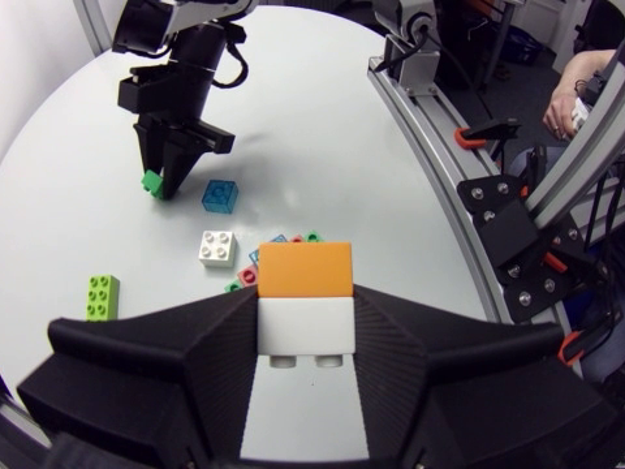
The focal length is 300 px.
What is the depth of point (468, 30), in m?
1.228
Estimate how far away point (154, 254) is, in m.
0.297
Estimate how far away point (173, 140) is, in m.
0.279
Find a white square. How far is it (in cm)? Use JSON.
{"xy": [218, 246], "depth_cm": 27.9}
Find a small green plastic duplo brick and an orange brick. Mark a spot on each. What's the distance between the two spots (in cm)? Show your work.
Small green plastic duplo brick: pixel (102, 305), depth ≈ 24.2 cm
Orange brick: pixel (307, 267), depth ≈ 9.9 cm
Difference across the image ≈ 22.3 cm
Depth difference = 24.2 − 9.9 = 14.3 cm
Straight-line distance = √(difference across the image² + depth difference²) = √(22.3² + 14.3²) = 26.5 cm
